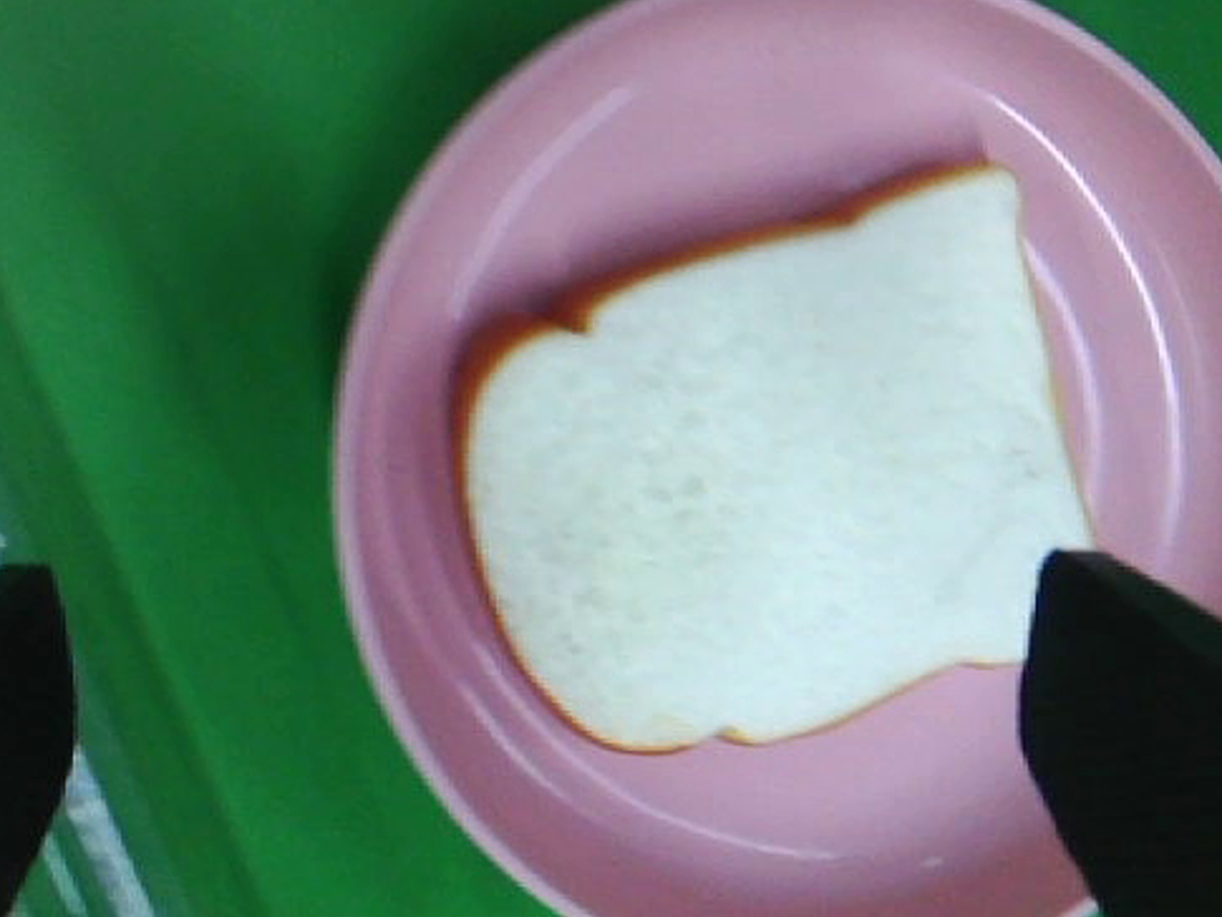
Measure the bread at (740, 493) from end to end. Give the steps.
Real size ≈ 12.8 cm
Edge pixels: (482, 579), (1051, 391)
Size in pixels = √((1051 - 482)² + (579 - 391)²) = 599 px
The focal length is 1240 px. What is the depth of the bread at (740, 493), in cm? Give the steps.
Depth = focal length · real size / size in pixels = 1240 · 12.8 / 599 = 26.5 cm
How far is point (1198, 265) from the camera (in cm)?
27.6
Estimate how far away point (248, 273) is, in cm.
26.3
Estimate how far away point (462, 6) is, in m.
0.264
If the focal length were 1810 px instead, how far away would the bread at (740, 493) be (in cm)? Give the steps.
Depth = focal length · real size / size in pixels = 1810 · 12.8 / 599 = 38.7 cm
